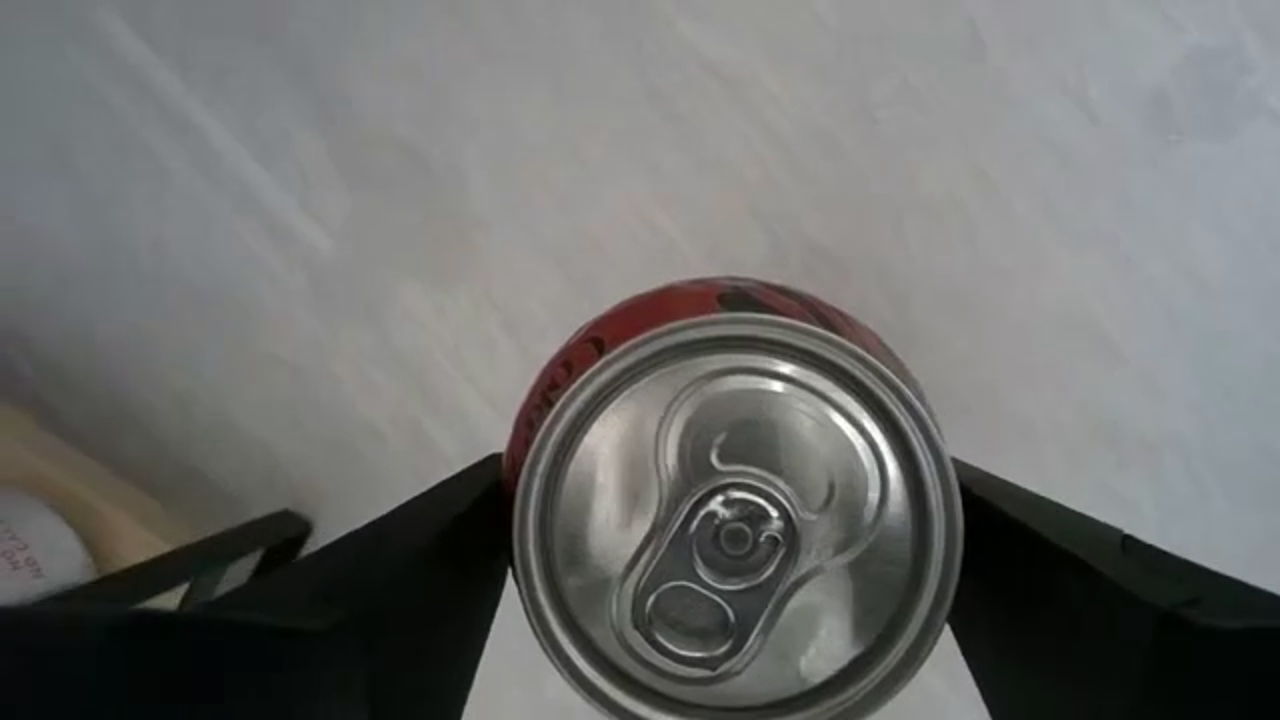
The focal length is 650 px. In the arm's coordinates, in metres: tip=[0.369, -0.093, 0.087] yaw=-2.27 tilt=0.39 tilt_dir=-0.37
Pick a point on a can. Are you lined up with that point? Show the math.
Can: at (731, 477)
Going straight down, the gripper lands at: (705, 480)
Gap right in the picture ≈ 0.005 m
Gap up in the picture ≈ 0.005 m
Picture right, in the arm's axes = (cos(yaw), sin(yaw)) = (cos(-2.27), sin(-2.27)) = (-0.644, -0.765)
Picture up, in the arm's axes = (-sin(yaw), cos(yaw)) = (0.765, -0.644)
Move = gap right · picture right + gap up · picture up = 0.005 · (-0.644, -0.765) + 0.005 · (0.765, -0.644) = (0.001, -0.007) m
Target = tip + move = (0.369, -0.093) + (0.001, -0.007) = (0.370, -0.100) m
Length of the move = √(0.001² + (-0.007)²) = 0.007 m
Lined up (within 0.02 m)? 0.007 < 0.02, so yes
